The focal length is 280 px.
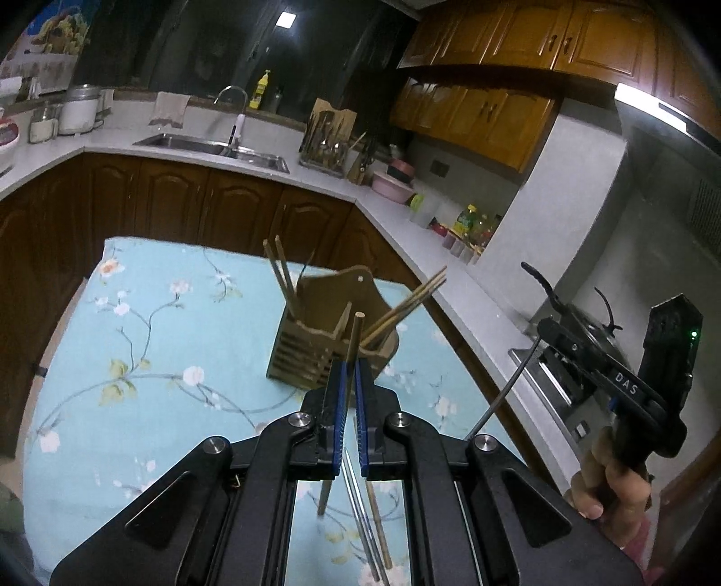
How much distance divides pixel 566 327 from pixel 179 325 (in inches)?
35.67

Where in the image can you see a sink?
[212, 147]

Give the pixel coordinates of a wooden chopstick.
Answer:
(356, 334)

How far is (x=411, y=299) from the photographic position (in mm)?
368

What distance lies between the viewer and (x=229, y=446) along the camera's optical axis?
0.07 meters

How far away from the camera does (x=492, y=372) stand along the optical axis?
57.0 centimetres

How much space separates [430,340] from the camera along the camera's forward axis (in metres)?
0.65

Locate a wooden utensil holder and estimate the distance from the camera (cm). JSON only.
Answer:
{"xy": [325, 338], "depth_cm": 33.8}

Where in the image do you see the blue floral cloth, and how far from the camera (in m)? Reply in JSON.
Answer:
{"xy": [158, 325], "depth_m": 0.361}

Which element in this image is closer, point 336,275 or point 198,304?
point 336,275

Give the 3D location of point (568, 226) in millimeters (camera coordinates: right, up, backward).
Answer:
(726, 229, -679)

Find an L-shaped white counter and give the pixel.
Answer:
[451, 280]

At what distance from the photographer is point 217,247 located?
50.61 inches

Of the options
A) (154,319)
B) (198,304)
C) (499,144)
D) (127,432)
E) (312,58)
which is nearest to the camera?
(127,432)

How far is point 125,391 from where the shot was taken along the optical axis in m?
0.26

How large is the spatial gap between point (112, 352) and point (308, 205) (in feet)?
3.78

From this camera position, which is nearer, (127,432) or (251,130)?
(127,432)

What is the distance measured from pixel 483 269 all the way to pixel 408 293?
1.375 ft

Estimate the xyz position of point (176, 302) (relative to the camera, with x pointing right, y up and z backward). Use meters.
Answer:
(-0.292, -0.011, -0.413)

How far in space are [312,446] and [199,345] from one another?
14.42 inches

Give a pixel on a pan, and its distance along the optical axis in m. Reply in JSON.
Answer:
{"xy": [577, 316], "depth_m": 0.581}

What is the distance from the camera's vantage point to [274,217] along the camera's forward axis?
1286 mm

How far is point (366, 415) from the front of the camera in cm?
8.8
